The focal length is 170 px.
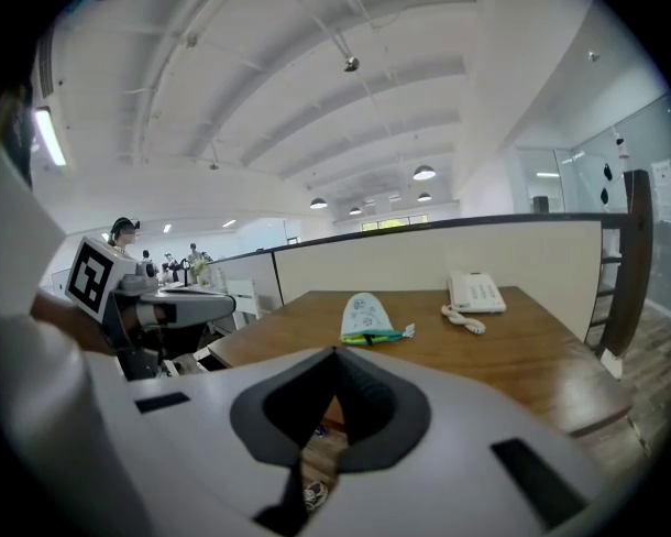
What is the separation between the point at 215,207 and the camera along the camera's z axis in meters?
3.687

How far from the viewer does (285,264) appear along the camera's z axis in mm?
1025

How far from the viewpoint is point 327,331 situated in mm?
487

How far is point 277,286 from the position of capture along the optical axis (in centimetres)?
110.4

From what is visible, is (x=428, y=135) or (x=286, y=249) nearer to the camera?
(x=286, y=249)

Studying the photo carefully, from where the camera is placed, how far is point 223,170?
3.542 meters

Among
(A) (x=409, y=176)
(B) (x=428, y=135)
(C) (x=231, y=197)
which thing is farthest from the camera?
(A) (x=409, y=176)

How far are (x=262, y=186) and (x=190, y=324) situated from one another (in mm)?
5392

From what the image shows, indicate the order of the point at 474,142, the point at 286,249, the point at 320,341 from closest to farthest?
the point at 320,341, the point at 286,249, the point at 474,142

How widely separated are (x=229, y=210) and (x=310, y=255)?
4.340 meters

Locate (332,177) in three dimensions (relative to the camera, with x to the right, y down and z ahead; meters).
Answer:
(-0.100, -2.936, 4.954)

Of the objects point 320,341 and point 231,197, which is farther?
point 231,197

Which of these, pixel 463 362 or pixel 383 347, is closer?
pixel 463 362

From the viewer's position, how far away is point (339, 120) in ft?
9.374

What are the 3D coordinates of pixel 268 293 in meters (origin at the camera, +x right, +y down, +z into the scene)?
(-0.489, 0.183, 1.170)

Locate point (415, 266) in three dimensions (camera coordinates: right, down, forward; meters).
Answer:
(0.337, -0.006, 0.660)

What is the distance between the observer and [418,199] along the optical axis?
5008mm

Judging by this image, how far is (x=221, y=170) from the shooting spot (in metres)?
3.485

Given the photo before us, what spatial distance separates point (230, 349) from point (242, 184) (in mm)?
5046

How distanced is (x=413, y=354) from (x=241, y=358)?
17.12 inches

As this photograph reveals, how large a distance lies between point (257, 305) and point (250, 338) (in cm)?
55.0

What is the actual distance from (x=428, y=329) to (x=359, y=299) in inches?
8.78

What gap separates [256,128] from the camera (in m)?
2.661
